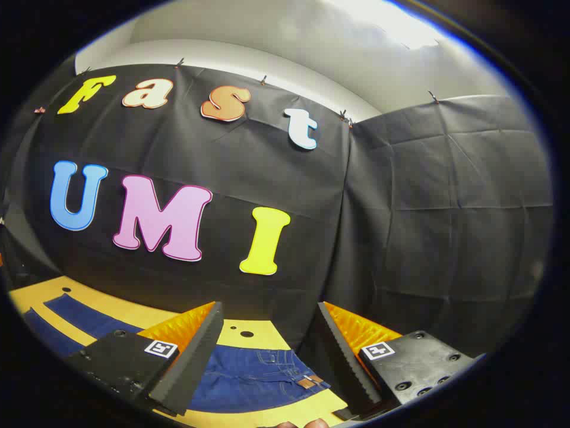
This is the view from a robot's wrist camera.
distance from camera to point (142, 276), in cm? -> Maybe 58.3 cm.
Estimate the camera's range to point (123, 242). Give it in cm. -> I'd say 54.9 cm.
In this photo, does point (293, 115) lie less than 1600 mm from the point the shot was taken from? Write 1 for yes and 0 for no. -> 1
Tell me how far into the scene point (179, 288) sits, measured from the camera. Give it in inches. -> 25.7 in from the camera.
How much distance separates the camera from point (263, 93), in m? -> I'd estimate 1.064 m.
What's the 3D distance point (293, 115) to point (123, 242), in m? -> Straight line: 1.204 m.
